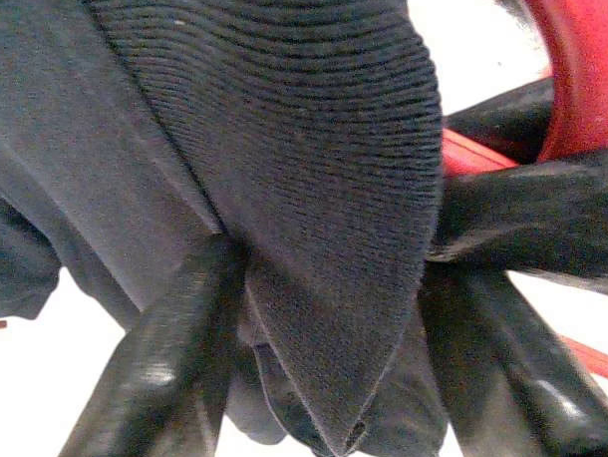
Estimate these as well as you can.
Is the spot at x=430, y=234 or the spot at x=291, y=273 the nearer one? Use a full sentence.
Between the spot at x=430, y=234 and the spot at x=291, y=273, the one more in the foreground is the spot at x=430, y=234.
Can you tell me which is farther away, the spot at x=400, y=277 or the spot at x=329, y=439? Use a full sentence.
Of the spot at x=400, y=277 and the spot at x=329, y=439, the one farther from the camera is the spot at x=329, y=439.
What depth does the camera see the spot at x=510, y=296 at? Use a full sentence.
The spot at x=510, y=296 appears at a camera distance of 66 millimeters.
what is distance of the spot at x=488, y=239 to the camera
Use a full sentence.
The distance between the camera and the spot at x=488, y=239 comes out to 65 millimeters.
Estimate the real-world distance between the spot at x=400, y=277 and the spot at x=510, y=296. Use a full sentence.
The vector from the spot at x=400, y=277 to the spot at x=510, y=296 has a length of 18 millimeters.
